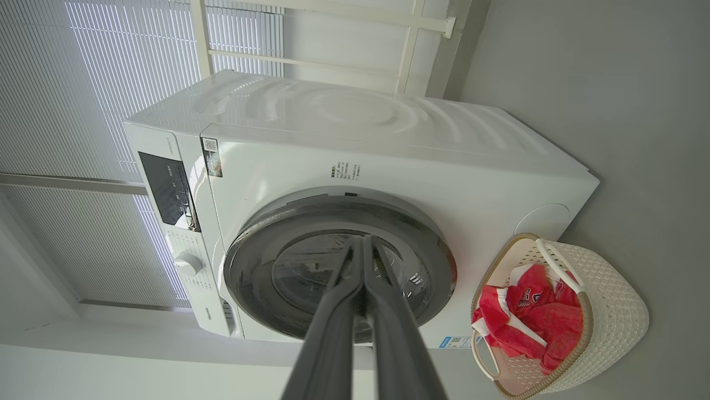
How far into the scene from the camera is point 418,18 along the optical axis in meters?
1.095

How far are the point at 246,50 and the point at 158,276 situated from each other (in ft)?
5.669

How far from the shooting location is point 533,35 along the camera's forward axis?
0.711m

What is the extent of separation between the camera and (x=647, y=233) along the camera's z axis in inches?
15.72

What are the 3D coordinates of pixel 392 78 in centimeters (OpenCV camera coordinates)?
(18.5, -55.7, 126.8)

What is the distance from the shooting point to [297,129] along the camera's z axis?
48.4cm

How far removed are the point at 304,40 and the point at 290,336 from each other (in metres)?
1.158

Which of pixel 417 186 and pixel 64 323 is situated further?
pixel 64 323

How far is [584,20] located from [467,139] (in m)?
0.362

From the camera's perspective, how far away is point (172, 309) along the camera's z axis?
2.159 meters

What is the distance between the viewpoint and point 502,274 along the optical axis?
0.579 m

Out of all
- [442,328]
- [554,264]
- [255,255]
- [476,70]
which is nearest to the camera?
[554,264]

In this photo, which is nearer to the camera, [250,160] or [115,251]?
[250,160]

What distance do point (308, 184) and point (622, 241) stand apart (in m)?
0.535

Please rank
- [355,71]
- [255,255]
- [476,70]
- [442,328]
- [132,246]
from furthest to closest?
[132,246]
[355,71]
[476,70]
[442,328]
[255,255]

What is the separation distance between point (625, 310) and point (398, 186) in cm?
36.7

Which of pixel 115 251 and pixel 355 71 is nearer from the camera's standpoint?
pixel 355 71

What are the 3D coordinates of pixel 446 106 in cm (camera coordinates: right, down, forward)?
(24.7, -24.4, 72.4)

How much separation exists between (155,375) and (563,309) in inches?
90.91

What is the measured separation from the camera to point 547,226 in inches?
20.72

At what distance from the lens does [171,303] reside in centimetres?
213.3

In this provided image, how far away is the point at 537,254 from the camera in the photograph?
534 millimetres

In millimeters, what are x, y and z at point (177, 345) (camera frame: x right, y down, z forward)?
(-1247, 1050, 1907)
